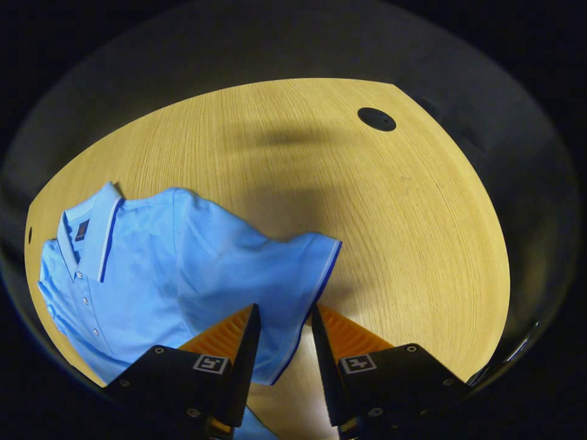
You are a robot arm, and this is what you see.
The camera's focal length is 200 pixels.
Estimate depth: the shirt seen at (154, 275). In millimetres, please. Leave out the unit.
133

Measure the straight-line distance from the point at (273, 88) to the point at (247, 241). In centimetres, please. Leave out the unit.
24.1

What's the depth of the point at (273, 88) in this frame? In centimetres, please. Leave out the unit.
21.8

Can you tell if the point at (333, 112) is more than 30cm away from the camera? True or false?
False.

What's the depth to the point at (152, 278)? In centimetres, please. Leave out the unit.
13.2

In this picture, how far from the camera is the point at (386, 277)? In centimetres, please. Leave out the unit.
14.5

